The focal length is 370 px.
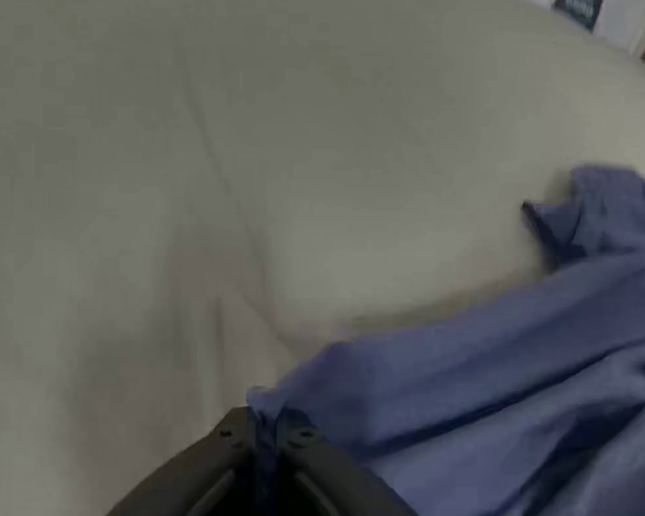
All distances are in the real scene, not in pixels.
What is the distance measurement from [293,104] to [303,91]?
0.061ft

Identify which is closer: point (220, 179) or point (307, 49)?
point (220, 179)

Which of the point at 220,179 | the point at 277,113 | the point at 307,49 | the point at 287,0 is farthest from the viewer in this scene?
the point at 287,0

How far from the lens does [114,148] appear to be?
17.7 cm

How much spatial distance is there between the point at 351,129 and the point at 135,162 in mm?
127

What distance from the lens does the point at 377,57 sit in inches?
11.00

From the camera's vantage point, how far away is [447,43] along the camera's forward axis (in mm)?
334

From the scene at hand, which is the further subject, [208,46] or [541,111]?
[541,111]

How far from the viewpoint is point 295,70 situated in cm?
24.4

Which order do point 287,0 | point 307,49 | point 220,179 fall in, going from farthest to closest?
point 287,0, point 307,49, point 220,179

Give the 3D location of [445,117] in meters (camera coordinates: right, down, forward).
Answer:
(0.090, -0.099, 0.249)

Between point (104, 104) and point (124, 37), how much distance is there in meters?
0.103

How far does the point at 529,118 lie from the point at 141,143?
0.306m

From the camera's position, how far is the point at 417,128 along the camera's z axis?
0.233 m

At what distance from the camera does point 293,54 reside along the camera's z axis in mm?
257

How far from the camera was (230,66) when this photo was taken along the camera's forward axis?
0.768ft

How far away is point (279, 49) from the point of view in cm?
25.8

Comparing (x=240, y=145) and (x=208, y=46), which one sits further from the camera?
(x=208, y=46)

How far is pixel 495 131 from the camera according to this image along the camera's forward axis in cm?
25.6

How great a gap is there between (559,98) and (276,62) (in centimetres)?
30.5

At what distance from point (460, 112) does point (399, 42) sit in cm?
10.9

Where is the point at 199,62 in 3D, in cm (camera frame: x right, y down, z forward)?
(-8.4, -14.0, 23.2)

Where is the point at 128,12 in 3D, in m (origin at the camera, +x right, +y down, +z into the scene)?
(-0.178, -0.240, 0.273)
